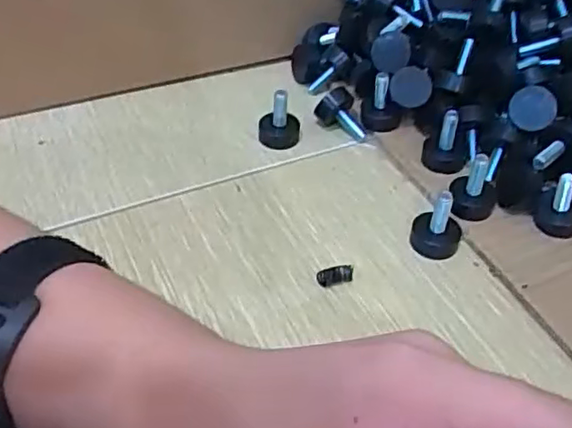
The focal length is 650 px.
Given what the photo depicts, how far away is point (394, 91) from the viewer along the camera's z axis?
382mm

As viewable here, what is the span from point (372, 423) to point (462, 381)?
25mm

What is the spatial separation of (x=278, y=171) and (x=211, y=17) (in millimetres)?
119

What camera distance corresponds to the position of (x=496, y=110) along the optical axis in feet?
1.237

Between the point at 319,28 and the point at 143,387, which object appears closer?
the point at 143,387

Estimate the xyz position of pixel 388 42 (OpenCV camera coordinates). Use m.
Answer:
(0.063, -0.105, 0.396)

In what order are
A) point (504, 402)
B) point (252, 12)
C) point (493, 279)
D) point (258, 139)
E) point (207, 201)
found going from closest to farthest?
point (504, 402) < point (493, 279) < point (207, 201) < point (258, 139) < point (252, 12)

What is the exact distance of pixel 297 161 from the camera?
385 mm

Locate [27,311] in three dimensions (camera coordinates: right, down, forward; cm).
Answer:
(-8.5, 3.2, 21.8)

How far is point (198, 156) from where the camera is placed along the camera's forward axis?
0.385m

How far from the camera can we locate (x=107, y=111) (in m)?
0.419

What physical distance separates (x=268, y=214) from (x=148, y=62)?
144mm

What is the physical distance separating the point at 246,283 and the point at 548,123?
187 mm

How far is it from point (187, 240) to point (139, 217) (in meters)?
0.030

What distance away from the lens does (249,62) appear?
1.489 feet

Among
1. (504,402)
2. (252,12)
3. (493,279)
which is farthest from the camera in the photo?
(252,12)

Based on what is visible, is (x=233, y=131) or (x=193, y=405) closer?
(x=193, y=405)

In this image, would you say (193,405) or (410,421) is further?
(193,405)

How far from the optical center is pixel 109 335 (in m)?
0.211

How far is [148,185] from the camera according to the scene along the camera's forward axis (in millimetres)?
361

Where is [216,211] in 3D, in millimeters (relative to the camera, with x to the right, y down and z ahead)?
(-37, -2, 350)

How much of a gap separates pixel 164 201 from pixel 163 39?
12.3 centimetres

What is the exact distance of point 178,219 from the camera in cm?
34.4
